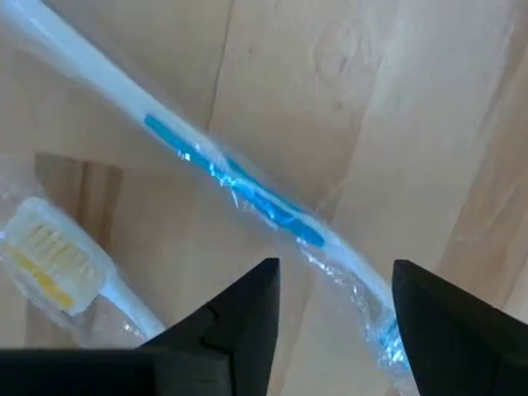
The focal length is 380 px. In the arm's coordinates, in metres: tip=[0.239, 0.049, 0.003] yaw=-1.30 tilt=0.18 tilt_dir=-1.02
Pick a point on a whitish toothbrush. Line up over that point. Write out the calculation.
Whitish toothbrush: pixel (48, 248)
Where the gripper would land: (323, 249)
Offset right in the picture: about -0.077 m
Offset up in the picture: about 0.011 m
Picture right, in the arm's axes = (cos(yaw), sin(yaw)) = (cos(-1.30), sin(-1.30)) = (0.267, -0.964)
Picture up, in the arm's axes = (-sin(yaw), cos(yaw)) = (0.964, 0.267)
Move = offset right * picture right + offset up * picture up = -0.077 * (0.267, -0.964) + 0.011 * (0.964, 0.267) = (-0.010, 0.077) m
New position = tip + move = (0.239, 0.049) + (-0.010, 0.077) = (0.229, 0.126) m
Distance to move = sqrt((-0.010)^2 + 0.077^2) = 0.078 m
Lined up before moving (within 0.02 m)? 0.078 >= 0.02, so no
